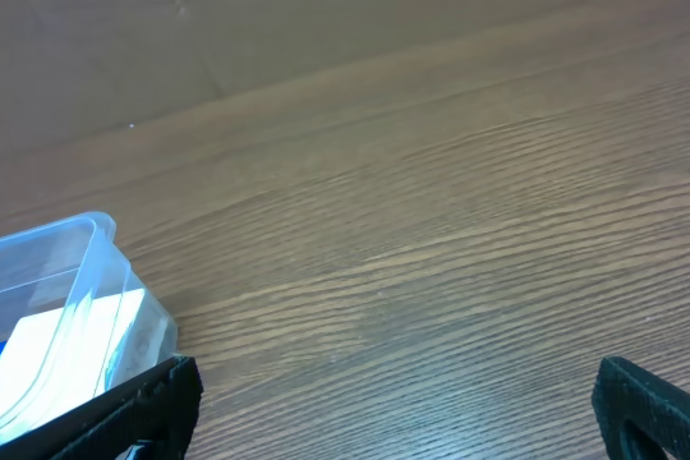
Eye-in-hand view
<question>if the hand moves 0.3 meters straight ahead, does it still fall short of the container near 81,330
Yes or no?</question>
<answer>No</answer>
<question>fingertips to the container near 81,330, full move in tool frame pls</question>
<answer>Left by 0.177 meters, then down by 0.079 meters, then forward by 0.115 meters</answer>
